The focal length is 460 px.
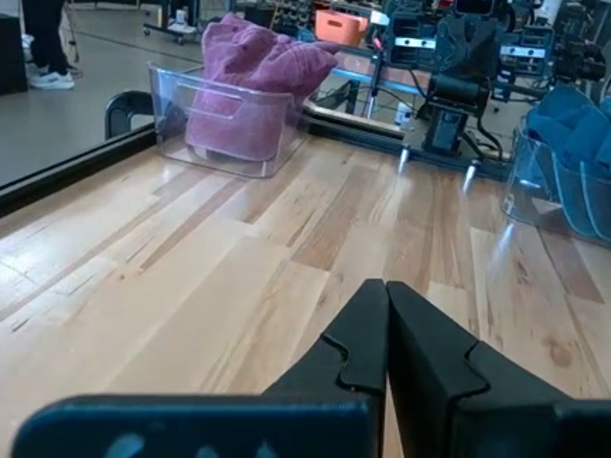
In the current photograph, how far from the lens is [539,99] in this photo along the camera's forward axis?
1.992 ft

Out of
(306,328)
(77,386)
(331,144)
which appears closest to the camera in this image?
(77,386)

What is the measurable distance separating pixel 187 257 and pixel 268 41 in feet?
1.174

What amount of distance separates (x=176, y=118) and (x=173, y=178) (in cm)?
9.7

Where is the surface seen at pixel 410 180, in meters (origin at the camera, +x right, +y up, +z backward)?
(0.147, 0.068, -0.627)

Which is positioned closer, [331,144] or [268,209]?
[268,209]

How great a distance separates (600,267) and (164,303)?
458 millimetres

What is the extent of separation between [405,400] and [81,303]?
0.307m

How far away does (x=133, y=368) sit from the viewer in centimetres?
29.4

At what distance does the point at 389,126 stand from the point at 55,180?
1.599ft

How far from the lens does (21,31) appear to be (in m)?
3.265

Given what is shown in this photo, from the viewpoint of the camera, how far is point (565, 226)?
1.857 feet

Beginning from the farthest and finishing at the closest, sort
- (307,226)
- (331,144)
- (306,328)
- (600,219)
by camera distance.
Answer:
(331,144), (600,219), (307,226), (306,328)

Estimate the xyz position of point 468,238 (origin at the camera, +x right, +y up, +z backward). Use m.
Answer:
(0.184, -0.010, -0.501)

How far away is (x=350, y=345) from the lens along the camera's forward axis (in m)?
0.072

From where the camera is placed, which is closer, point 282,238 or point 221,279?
point 221,279

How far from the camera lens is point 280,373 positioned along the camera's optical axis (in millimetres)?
302

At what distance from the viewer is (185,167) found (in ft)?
1.810

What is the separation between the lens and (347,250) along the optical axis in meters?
0.439

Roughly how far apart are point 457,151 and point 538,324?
403 millimetres

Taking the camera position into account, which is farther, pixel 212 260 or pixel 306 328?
pixel 212 260

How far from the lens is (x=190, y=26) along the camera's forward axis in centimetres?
426.7

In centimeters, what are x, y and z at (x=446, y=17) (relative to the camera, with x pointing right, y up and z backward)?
(16.3, 24.6, -51.4)
